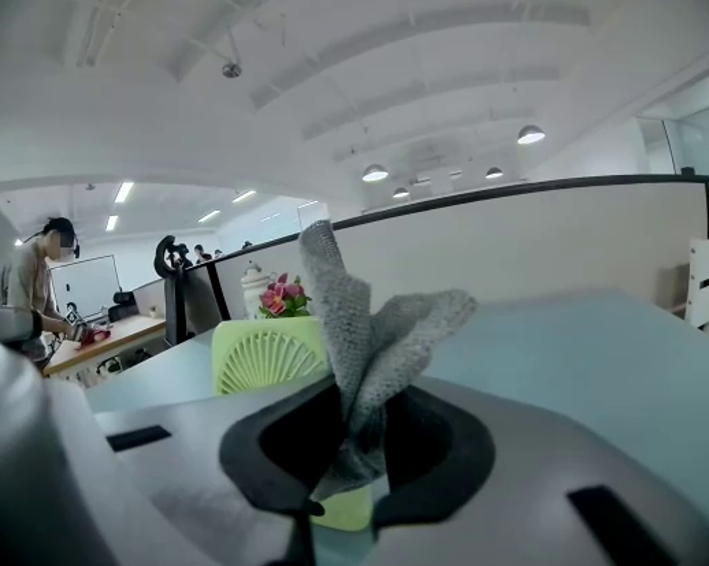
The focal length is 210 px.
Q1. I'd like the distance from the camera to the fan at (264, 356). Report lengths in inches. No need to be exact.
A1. Somewhere near 6 in.

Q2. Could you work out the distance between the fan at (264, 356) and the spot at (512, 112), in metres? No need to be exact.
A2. Close to 5.94 m.

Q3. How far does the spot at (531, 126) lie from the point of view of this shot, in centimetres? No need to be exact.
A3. About 215 cm from the camera.

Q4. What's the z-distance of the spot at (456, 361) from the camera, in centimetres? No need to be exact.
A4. About 27 cm from the camera.

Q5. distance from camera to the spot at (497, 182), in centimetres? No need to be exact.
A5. Close to 434 cm.

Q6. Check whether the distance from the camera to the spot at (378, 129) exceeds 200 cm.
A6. yes

